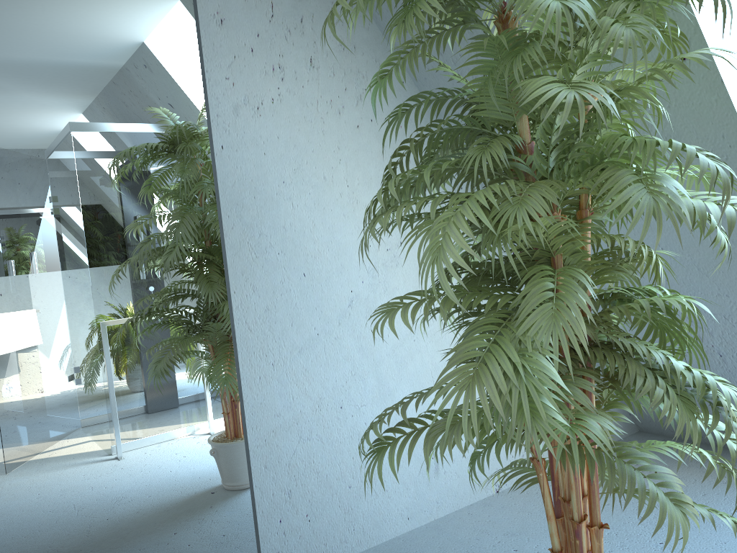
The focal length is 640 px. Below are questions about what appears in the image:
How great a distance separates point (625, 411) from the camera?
3.40 meters

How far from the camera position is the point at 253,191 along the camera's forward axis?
221 centimetres

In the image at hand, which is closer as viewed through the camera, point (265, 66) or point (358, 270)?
point (265, 66)

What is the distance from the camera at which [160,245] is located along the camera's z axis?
2.04 m

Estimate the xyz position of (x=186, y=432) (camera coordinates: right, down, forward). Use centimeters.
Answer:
(-59, 51, 208)

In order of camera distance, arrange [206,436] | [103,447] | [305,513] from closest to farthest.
[103,447]
[206,436]
[305,513]

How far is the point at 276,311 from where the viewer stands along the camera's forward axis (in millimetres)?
2254

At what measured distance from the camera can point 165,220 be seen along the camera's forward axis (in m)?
2.05

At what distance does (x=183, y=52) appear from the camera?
6.89ft

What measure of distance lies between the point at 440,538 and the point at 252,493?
0.78 meters

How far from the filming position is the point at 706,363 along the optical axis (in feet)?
9.01

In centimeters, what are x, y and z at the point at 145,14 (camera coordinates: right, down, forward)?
(-71, -83, 203)

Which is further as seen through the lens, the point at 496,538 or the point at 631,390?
the point at 496,538

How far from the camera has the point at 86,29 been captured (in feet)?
6.34

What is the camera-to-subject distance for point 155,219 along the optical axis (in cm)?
204

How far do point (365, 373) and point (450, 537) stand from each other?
0.72 m

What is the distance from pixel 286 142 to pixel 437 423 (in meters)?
1.31

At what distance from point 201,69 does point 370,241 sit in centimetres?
87

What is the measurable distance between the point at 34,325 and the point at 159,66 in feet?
2.92

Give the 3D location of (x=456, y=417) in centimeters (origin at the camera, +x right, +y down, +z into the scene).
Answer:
(18, 29, 132)

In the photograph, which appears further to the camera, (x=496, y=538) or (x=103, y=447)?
(x=496, y=538)

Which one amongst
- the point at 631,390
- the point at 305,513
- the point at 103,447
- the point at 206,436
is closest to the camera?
the point at 631,390

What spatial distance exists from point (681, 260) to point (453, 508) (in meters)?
1.36
